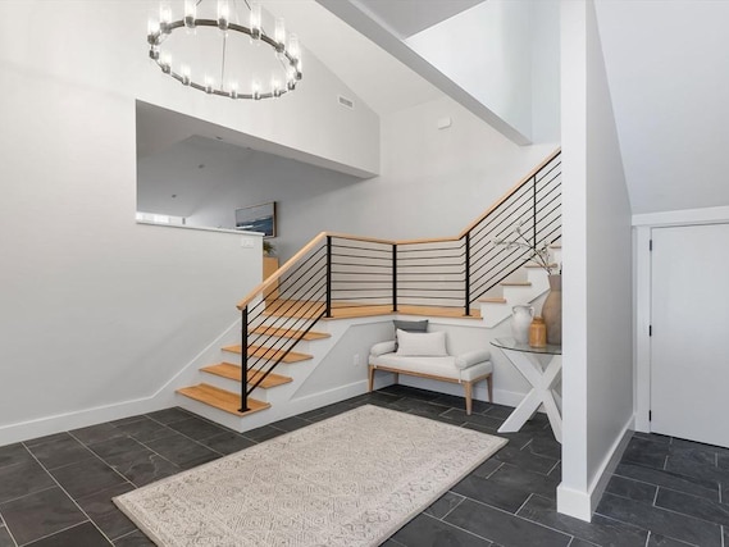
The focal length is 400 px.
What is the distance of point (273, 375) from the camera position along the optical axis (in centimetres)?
396

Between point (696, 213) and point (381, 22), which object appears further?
point (696, 213)

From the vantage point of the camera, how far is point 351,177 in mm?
6948

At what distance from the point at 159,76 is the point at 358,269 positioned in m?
3.87

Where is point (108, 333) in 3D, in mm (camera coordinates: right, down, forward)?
(-2419, 570, 3822)

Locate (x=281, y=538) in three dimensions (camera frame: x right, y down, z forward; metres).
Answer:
(-0.42, 1.34, 2.02)

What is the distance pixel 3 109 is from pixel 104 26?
3.85 feet

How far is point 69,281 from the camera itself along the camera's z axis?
358cm

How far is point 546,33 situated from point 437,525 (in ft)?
17.9

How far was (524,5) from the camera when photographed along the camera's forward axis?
488cm

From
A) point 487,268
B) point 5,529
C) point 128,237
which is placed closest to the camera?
point 5,529

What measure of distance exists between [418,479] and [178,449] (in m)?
1.90

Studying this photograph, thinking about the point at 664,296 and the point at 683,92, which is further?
the point at 664,296

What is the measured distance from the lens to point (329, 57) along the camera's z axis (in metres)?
5.80

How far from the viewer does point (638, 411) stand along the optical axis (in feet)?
11.5

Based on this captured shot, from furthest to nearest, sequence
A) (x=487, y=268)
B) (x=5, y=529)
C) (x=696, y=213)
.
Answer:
1. (x=487, y=268)
2. (x=696, y=213)
3. (x=5, y=529)

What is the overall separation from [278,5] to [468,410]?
18.0ft

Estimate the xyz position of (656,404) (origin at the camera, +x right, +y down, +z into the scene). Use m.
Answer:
(2.60, 1.16, 3.44)

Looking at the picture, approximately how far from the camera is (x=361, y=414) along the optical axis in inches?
152

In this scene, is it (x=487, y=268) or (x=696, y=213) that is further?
(x=487, y=268)

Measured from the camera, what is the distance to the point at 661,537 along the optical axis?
199cm

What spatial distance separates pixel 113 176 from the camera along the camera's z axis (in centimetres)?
379

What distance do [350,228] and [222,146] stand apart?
3160mm
